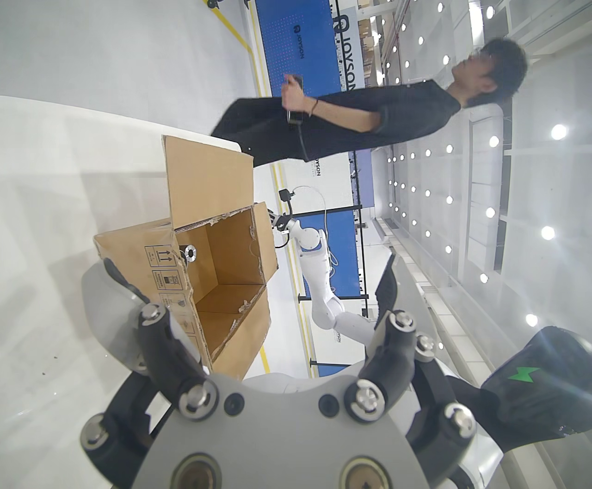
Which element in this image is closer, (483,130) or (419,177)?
(483,130)

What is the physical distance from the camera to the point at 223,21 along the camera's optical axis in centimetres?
206.2

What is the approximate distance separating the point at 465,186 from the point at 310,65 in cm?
442.9

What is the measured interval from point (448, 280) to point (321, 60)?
5.79m

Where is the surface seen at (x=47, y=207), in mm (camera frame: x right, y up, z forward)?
(-327, 57, 285)

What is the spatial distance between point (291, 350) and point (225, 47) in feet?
12.20

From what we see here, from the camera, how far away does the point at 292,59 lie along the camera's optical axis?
2.70m

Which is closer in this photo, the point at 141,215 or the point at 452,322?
the point at 141,215

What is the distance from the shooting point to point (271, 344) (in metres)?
2.65

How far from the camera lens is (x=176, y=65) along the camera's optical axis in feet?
4.67

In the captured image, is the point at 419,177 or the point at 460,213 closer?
the point at 460,213

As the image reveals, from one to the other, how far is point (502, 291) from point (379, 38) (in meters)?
6.90

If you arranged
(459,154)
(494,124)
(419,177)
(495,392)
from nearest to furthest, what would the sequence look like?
(495,392)
(494,124)
(459,154)
(419,177)

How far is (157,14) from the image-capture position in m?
1.25

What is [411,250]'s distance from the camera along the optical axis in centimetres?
676.3

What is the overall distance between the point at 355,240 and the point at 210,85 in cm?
254.8

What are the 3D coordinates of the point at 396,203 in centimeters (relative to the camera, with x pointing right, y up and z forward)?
(374.1, 146.7, 723.4)

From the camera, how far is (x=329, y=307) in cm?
79.5

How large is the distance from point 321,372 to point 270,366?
6.841 feet

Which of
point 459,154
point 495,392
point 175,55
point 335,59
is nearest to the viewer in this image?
point 495,392

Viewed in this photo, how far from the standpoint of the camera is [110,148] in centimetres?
37.7

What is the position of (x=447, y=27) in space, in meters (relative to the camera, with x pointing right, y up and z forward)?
(3.342, 4.492, 4.011)

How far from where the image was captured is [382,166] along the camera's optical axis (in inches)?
277.11
